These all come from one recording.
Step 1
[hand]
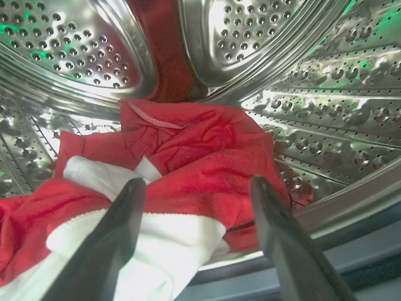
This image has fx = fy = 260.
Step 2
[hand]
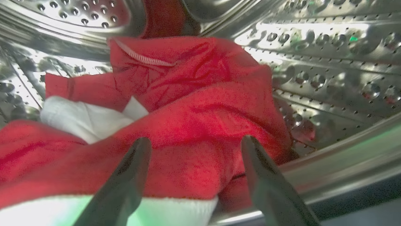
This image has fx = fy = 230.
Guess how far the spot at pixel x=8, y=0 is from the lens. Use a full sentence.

Seen from the camera, the spot at pixel x=8, y=0 lies at a depth of 28.6 cm.

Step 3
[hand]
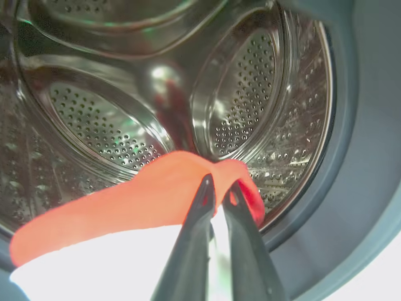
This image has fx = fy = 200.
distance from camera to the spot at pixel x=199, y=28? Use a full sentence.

The camera depth at the spot at pixel x=199, y=28 is 36.5 cm.

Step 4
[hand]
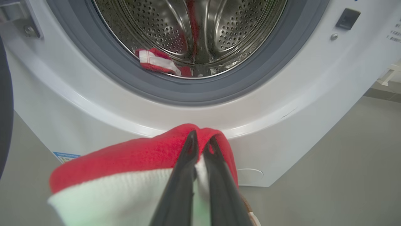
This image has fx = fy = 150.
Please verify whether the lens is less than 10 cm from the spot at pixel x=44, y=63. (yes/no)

no

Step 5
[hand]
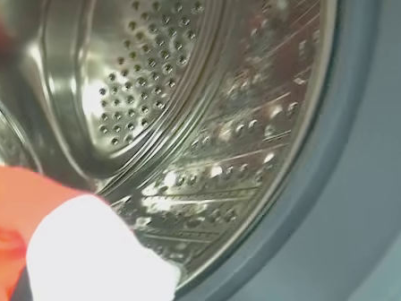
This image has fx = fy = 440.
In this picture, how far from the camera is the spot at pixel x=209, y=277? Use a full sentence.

In camera coordinates, the spot at pixel x=209, y=277 has a depth of 25.1 cm.

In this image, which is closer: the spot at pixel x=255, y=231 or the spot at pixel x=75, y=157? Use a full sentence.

Looking at the spot at pixel x=255, y=231 and the spot at pixel x=75, y=157, what sits nearer the lens is the spot at pixel x=255, y=231.

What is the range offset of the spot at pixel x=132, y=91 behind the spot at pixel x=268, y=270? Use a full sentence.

How much farther the spot at pixel x=132, y=91 is than the spot at pixel x=268, y=270 from the camera: 27.8 cm.

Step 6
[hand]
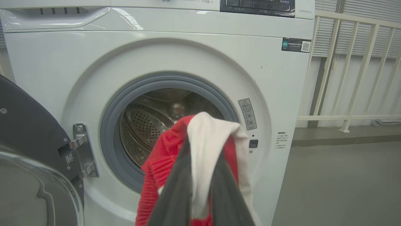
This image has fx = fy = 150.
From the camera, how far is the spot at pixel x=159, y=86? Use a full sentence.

The estimated depth of the spot at pixel x=159, y=86 from the camera is 32.6 cm.

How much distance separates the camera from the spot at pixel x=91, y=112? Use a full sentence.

The distance between the camera and the spot at pixel x=91, y=112 comes out to 32.9 cm.

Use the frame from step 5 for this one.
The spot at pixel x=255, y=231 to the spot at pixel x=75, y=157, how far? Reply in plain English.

Straight-line distance, the spot at pixel x=255, y=231 to the spot at pixel x=75, y=157: 32.0 cm.

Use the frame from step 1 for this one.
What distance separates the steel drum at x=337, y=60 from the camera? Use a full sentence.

The distance between the lens and the steel drum at x=337, y=60 is 30.4 cm.

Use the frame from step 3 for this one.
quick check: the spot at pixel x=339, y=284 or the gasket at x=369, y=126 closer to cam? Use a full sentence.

Between the spot at pixel x=339, y=284 and the gasket at x=369, y=126, the one more in the foreground is the gasket at x=369, y=126.

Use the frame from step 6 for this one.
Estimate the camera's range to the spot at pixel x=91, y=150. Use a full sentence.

In camera coordinates, the spot at pixel x=91, y=150 has a depth of 35.3 cm.

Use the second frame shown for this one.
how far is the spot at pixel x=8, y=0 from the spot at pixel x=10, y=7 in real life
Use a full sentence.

The straight-line distance between the spot at pixel x=10, y=7 and the spot at pixel x=8, y=0 is 0.8 cm.

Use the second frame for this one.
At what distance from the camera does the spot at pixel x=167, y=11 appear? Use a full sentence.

From where the picture was taken, the spot at pixel x=167, y=11 is about 33.8 cm away.

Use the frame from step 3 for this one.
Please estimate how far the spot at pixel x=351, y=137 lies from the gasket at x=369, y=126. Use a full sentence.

The actual distance between the spot at pixel x=351, y=137 and the gasket at x=369, y=126 is close to 1.3 cm.

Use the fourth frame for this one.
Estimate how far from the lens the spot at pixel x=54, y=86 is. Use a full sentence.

The spot at pixel x=54, y=86 appears at a camera distance of 23.0 cm.

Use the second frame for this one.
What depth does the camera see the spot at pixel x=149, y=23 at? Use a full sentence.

As far as I can tell, the spot at pixel x=149, y=23 is 34.2 cm from the camera.

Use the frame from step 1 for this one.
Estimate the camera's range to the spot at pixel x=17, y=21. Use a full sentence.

In camera coordinates, the spot at pixel x=17, y=21 has a depth of 32.7 cm.

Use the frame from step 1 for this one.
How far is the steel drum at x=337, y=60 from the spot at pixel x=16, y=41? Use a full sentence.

From the steel drum at x=337, y=60 to the spot at pixel x=16, y=41 it is 40.4 cm.

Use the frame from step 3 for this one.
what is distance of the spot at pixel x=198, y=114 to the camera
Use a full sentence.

From where the picture was taken, the spot at pixel x=198, y=114 is about 44.9 cm away.

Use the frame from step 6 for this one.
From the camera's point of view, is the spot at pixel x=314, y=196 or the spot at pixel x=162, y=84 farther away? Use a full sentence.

Between the spot at pixel x=162, y=84 and the spot at pixel x=314, y=196, the greater distance from the camera belongs to the spot at pixel x=314, y=196.

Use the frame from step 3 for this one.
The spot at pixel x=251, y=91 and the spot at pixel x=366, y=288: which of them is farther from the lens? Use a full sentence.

Comparing the spot at pixel x=366, y=288 and the spot at pixel x=251, y=91, the more distant object is the spot at pixel x=251, y=91.

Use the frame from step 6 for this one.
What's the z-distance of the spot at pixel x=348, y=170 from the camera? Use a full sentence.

Looking through the camera, the spot at pixel x=348, y=170 is about 104.9 cm away.

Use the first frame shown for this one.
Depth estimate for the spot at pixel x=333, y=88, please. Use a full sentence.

Measured from the camera, the spot at pixel x=333, y=88 is 29.6 cm away.

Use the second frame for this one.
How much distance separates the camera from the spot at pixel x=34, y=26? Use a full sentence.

The distance between the lens and the spot at pixel x=34, y=26 is 30.0 cm.

